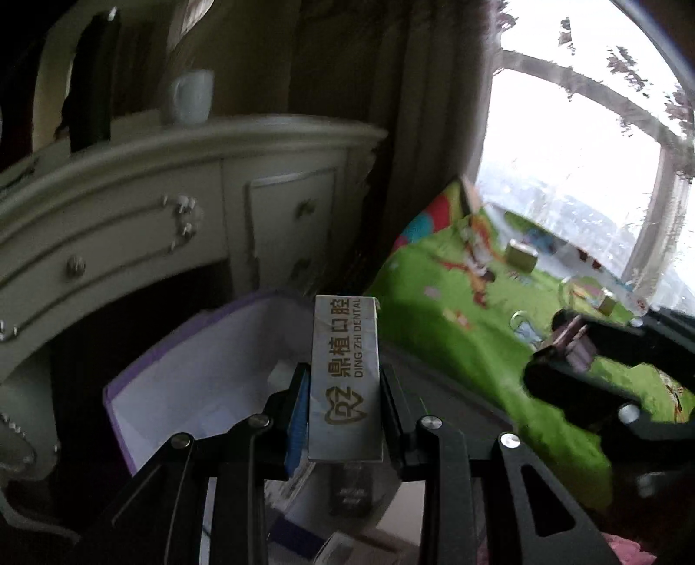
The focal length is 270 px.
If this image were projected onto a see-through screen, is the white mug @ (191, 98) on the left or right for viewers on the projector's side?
left
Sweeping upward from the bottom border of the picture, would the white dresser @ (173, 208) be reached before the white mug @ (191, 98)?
yes
